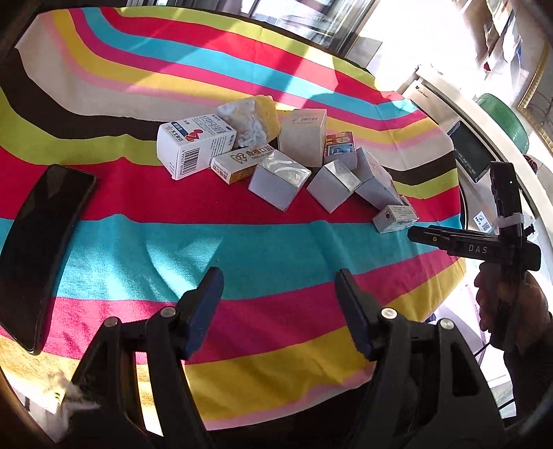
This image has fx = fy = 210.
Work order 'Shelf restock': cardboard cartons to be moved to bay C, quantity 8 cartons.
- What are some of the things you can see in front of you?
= Small boxes, a striped cloth, a dark flat device and a robot gripper
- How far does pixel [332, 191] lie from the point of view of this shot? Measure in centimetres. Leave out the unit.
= 22.3
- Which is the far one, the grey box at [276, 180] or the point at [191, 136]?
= grey box
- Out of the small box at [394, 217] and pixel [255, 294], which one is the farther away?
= small box at [394, 217]
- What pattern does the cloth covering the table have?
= Multicoloured stripes
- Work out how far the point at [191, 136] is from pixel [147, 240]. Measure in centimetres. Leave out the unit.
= 9.3
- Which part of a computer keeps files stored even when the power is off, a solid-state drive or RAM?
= A solid-state drive
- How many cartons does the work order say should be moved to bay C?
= The work order says 8 cartons should be moved to bay C.
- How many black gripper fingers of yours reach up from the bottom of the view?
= Two black gripper fingers are visible at the bottom.
